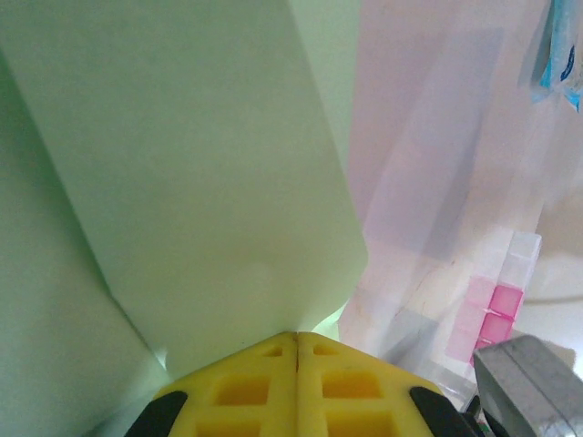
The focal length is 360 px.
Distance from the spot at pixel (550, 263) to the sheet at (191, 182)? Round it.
About 0.68 m
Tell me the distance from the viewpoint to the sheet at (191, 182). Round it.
About 0.06 m
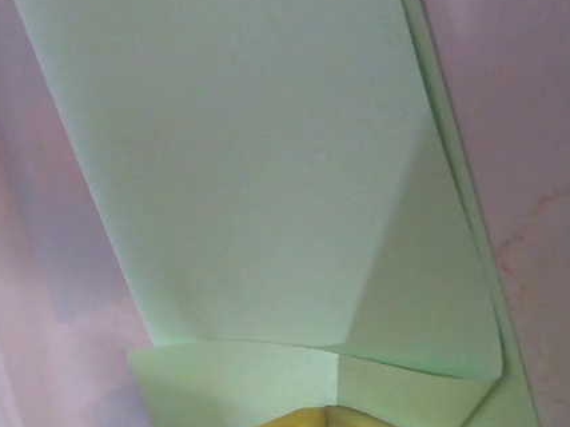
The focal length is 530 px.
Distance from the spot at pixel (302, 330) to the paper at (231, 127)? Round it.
About 0.04 m
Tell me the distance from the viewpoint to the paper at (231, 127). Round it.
About 0.09 m
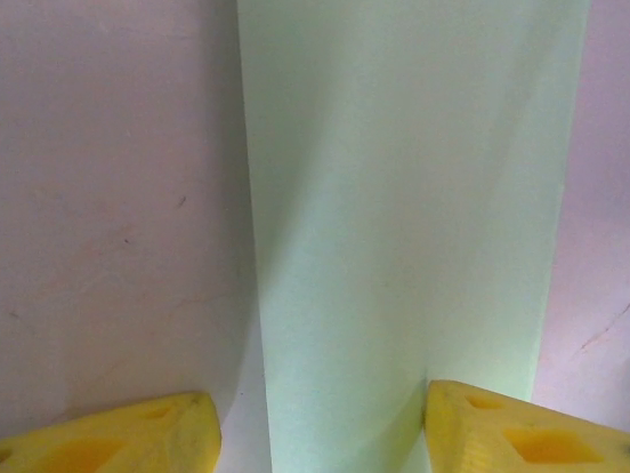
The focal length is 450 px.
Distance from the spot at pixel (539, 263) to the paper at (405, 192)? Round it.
About 0.05 m
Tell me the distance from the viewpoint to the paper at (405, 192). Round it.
About 0.10 m
